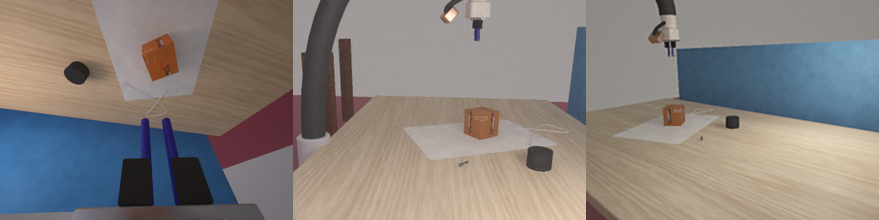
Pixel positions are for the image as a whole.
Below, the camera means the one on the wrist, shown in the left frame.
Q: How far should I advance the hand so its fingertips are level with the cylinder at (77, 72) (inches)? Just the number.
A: 10
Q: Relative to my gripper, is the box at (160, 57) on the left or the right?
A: right
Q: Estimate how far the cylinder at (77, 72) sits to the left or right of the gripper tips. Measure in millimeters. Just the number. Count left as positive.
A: 213
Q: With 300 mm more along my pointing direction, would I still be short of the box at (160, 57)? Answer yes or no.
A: No
